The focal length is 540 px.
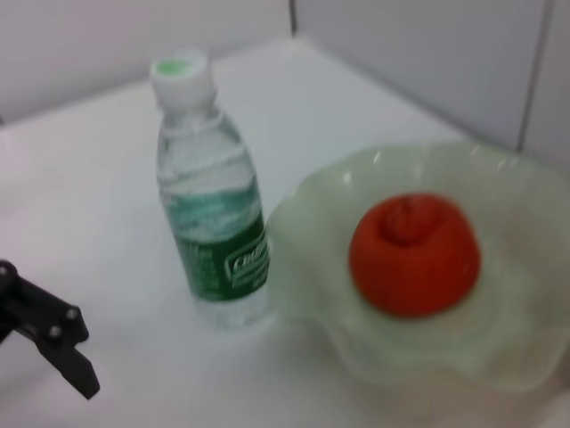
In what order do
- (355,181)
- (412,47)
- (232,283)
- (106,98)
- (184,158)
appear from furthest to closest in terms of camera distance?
(106,98) > (412,47) > (355,181) > (232,283) > (184,158)

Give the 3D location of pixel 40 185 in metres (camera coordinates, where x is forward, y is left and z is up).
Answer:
(0.547, 0.251, 0.030)

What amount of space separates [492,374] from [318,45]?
20.70 inches

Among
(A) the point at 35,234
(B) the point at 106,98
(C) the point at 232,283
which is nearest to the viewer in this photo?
(C) the point at 232,283

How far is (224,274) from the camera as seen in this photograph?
0.34 metres

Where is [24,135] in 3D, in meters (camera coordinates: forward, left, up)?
(0.632, 0.309, 0.092)

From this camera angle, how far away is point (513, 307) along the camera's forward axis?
1.161ft

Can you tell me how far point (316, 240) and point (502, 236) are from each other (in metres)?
0.13

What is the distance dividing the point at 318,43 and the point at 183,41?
0.18 m

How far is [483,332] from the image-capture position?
345mm

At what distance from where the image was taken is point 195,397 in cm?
33.8

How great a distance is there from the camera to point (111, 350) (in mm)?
374

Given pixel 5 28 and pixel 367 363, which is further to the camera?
pixel 5 28

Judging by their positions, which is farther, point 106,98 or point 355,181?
point 106,98

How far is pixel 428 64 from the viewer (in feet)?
1.80

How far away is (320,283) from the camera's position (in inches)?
13.90

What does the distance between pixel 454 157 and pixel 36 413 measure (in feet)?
1.10

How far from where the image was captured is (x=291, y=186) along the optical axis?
19.52 inches

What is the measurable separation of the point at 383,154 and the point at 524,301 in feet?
0.47

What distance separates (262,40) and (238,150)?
49.6cm

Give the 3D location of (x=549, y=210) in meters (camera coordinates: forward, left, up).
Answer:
(0.364, -0.173, 0.003)

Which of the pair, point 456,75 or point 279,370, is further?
point 456,75

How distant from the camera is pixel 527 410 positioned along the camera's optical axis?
306 mm
